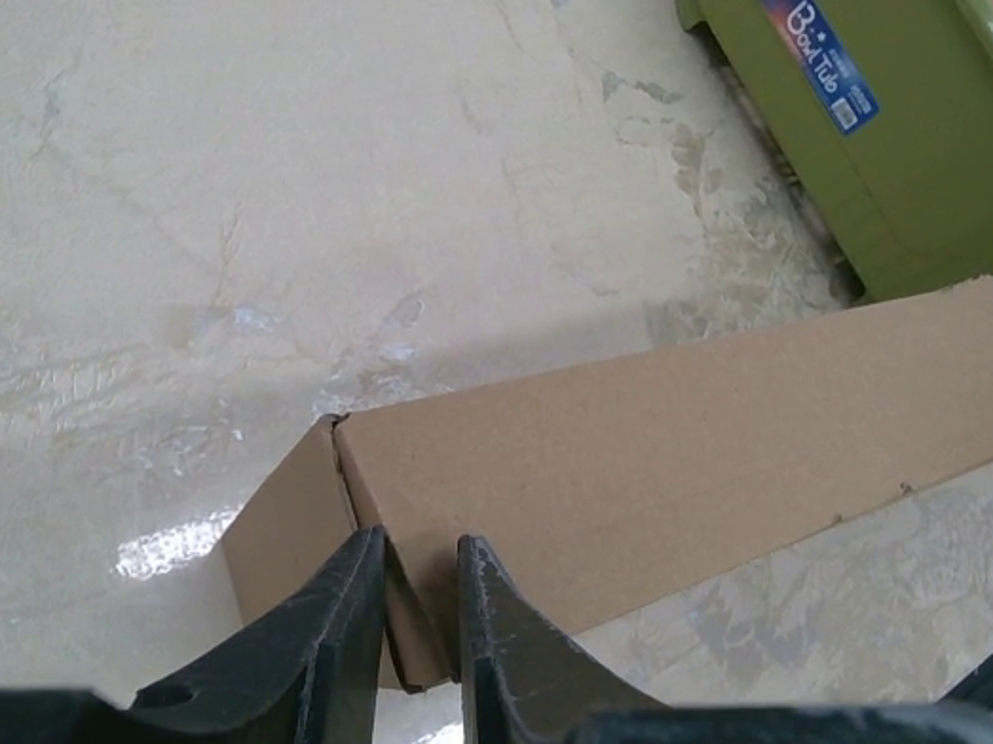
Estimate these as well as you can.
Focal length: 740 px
[request] Given the gripper's current pointing direction, how far ahead of the fingertips is the green bin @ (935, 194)? (in inches)
[reply] 12.5
[request] Along the approach axis only, how far from the fingertips to the plain brown cardboard mailer box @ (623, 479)? (in inches)
[reply] 1.2
[request] quick check: the plain brown cardboard mailer box left or right of the tool tip
[reply] right
[request] Does aligning the hand with the green bin involve moving right? (yes/no)
[reply] Yes
